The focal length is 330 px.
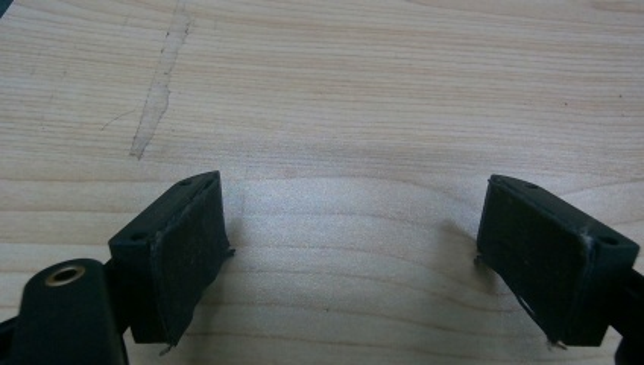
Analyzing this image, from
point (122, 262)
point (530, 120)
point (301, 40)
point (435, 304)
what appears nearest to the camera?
point (122, 262)

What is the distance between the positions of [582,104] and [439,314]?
10.4cm

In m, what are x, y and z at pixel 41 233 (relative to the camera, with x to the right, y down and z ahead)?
(-0.093, 0.017, 0.108)

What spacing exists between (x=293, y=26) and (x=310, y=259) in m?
0.108

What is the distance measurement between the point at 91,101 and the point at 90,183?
39 millimetres

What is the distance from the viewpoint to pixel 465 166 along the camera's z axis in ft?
0.390

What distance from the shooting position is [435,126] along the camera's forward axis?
127 mm

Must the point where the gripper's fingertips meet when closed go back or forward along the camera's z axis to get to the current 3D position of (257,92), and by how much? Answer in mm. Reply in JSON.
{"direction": "forward", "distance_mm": 21}

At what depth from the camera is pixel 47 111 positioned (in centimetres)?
13.1

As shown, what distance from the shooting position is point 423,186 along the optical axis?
11.5 cm

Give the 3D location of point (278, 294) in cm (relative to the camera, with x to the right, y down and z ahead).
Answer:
(-1.3, 3.4, 9.9)

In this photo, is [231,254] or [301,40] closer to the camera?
[231,254]

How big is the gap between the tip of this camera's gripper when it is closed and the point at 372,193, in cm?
0.9

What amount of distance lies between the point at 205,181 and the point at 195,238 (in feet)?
0.052

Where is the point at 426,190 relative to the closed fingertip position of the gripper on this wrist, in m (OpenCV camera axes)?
(0.027, -0.005, 0.001)

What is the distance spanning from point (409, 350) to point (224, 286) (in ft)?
0.188

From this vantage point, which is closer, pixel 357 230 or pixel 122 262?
pixel 122 262

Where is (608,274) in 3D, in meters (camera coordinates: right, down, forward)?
(0.053, 0.017, 0.060)

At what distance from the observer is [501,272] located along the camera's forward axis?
0.083m

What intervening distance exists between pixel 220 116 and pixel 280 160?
32 mm

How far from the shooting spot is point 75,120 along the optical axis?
0.423ft

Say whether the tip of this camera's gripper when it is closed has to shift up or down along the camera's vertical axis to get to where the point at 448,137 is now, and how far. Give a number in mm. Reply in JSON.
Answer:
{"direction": "up", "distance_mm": 25}

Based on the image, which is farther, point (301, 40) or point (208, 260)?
point (301, 40)

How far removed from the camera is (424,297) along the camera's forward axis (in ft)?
0.324

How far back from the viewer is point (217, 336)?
0.309 ft

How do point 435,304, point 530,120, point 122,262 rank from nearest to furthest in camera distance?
1. point 122,262
2. point 435,304
3. point 530,120

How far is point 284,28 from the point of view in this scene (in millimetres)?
152
